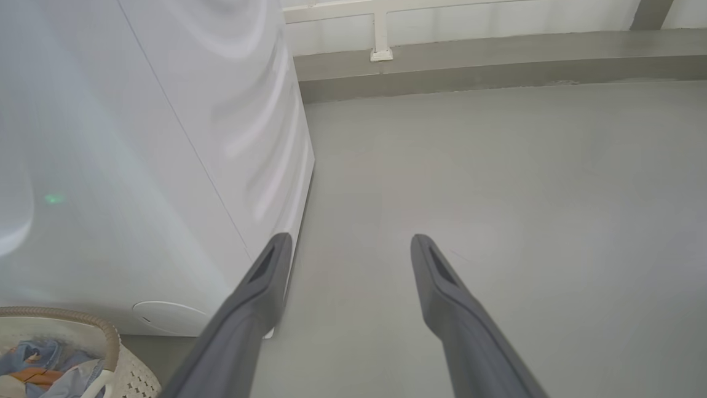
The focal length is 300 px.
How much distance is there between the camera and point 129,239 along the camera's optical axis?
0.260 m

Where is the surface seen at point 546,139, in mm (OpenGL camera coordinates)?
(458, 140, -736)

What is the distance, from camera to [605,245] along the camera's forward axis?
0.503 metres

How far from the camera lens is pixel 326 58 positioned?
1.104 meters

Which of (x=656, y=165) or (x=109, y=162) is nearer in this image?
(x=109, y=162)

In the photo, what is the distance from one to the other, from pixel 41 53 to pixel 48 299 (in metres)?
0.362

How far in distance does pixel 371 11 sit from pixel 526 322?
0.946 metres

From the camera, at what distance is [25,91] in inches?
6.65

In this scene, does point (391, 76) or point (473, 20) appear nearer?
point (391, 76)

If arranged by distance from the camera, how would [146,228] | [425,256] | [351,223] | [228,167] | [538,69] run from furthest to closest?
[538,69] > [351,223] > [228,167] > [146,228] > [425,256]

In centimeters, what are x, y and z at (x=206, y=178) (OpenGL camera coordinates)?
(-13.4, 1.9, -27.1)

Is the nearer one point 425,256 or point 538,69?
point 425,256

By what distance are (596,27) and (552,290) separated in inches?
43.99

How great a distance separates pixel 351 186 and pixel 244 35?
0.373m

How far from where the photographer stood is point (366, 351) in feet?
1.338

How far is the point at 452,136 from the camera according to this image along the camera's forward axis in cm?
78.6

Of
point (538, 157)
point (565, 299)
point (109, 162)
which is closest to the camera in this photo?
point (109, 162)

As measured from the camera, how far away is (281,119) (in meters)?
0.497

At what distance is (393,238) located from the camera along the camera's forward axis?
55.7 cm

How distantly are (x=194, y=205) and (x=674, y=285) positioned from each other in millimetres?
654

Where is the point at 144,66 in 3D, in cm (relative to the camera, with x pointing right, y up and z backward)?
(-14.3, 9.1, -20.4)

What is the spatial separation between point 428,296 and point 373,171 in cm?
62.8

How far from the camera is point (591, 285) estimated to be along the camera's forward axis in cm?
45.1
